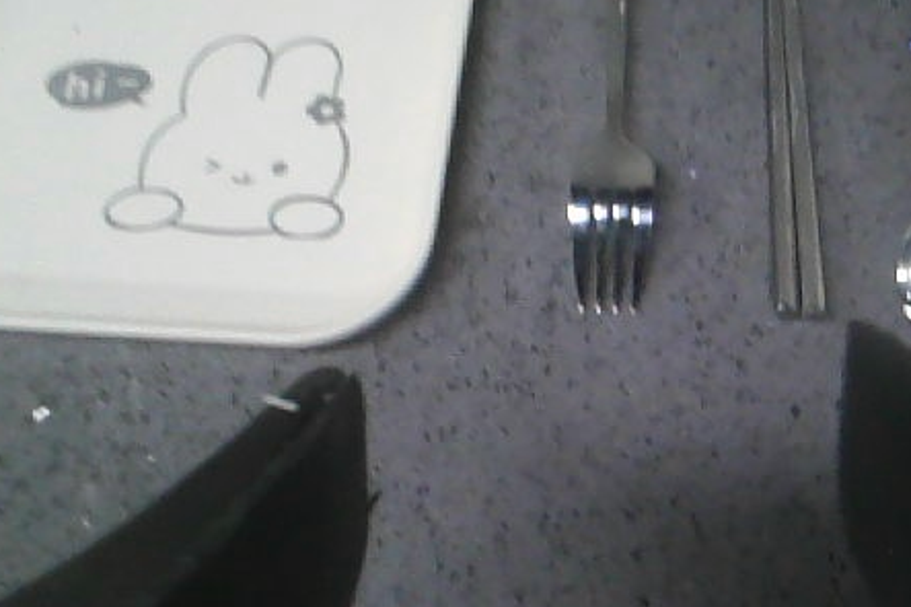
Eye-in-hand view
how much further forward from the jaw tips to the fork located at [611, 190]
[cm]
17.5 cm
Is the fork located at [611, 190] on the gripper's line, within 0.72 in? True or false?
false
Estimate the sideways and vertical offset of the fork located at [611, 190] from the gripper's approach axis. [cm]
0.2 cm right and 4.2 cm down
